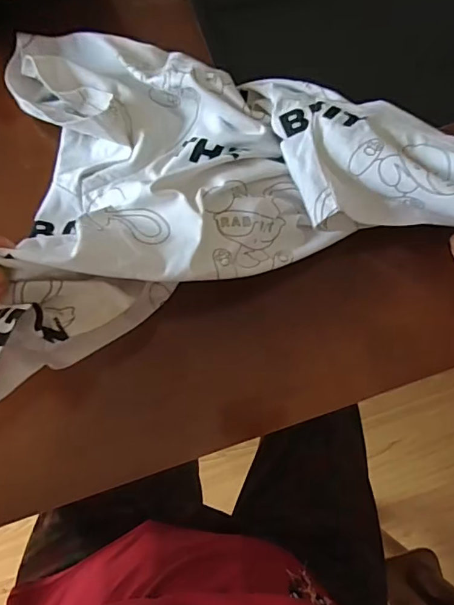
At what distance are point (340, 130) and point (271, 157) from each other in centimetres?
5.0

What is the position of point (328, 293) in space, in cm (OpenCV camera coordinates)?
(8.0, -0.6, 37.8)

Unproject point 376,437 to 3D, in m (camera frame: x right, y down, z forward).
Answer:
(0.331, 0.298, 1.030)

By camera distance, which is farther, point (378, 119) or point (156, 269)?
point (378, 119)

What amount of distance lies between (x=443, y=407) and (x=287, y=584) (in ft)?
2.436

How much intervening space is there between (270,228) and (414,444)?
83.1cm

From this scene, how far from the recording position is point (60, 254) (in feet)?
0.990

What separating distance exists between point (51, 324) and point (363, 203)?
225mm

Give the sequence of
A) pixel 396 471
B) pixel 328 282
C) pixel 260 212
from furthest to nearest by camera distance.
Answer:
pixel 396 471
pixel 328 282
pixel 260 212

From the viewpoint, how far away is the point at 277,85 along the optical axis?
36.4cm

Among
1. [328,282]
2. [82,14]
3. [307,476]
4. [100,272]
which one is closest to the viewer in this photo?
[100,272]

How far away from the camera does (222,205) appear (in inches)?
13.36

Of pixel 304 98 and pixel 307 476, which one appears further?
pixel 307 476

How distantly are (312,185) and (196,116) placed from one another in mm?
113

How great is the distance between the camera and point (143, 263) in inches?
12.10

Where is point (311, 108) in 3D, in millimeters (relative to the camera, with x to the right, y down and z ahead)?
(60, -133, 350)

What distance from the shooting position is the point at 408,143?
0.343m

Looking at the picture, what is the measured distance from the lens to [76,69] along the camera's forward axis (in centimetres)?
38.1

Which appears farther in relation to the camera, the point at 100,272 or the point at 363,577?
the point at 363,577

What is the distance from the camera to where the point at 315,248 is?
35.3 centimetres

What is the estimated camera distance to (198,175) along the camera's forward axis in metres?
0.339

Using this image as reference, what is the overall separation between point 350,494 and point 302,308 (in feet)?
0.885

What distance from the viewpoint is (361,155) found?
0.330 m
